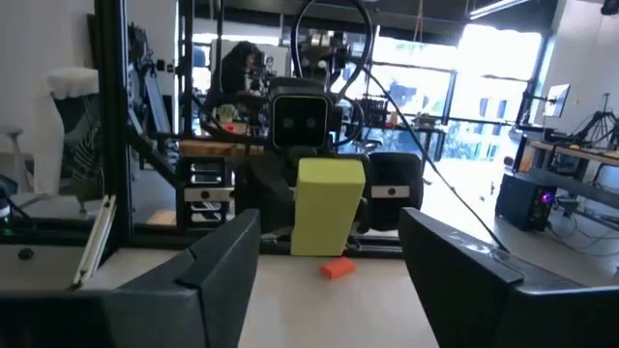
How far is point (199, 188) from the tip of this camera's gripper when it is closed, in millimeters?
155

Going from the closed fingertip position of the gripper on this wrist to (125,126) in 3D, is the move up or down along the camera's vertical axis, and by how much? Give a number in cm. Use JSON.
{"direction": "up", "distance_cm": 9.6}

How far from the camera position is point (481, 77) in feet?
14.458

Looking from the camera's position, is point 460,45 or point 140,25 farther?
point 460,45

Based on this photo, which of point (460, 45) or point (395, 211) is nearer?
point (395, 211)

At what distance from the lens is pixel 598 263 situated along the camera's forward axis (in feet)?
8.190

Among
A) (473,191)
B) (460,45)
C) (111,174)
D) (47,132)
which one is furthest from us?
(460,45)

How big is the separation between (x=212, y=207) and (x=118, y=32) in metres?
0.432

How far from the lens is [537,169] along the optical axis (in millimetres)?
3326

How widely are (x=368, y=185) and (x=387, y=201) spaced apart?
0.028m

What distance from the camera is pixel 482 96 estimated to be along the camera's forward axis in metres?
4.446

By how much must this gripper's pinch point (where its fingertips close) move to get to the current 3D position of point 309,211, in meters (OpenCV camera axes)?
(-0.010, 0.001, 0.046)

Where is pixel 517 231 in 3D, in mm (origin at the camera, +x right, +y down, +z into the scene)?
(2021, 579, 2996)

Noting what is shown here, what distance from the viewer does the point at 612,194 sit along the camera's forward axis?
103.05 inches

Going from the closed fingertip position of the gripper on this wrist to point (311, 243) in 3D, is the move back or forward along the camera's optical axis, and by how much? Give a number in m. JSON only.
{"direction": "forward", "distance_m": 0.063}

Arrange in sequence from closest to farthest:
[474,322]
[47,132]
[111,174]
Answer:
[474,322]
[111,174]
[47,132]

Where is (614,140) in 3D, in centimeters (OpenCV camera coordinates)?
(287.9, -28.7, 292.0)

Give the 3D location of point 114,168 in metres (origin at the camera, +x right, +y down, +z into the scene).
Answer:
(-0.343, -0.005, 0.553)

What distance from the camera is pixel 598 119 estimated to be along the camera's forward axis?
303.8cm

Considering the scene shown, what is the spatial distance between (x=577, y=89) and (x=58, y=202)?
488.3 centimetres

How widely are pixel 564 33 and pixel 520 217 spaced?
101.56 inches

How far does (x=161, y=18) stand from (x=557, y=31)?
192.94 inches

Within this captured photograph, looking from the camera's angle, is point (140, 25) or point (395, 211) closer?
point (395, 211)

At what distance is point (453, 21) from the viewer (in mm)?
4277

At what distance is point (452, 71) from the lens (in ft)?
14.473

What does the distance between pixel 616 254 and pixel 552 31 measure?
310.9 cm

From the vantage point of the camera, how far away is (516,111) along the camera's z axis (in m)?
4.265
